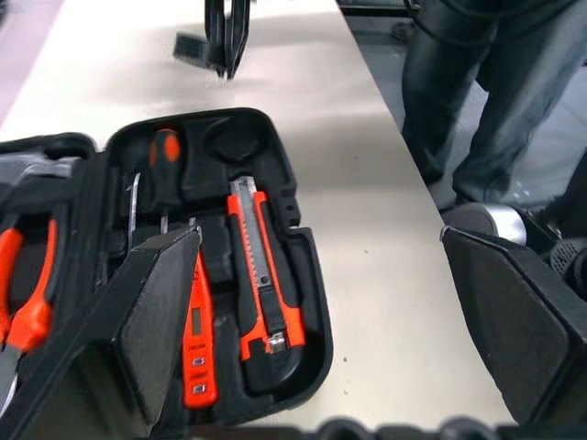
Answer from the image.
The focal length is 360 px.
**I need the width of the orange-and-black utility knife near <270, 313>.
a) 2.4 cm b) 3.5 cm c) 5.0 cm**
b)

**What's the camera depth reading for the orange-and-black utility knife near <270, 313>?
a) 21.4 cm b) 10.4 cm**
a)

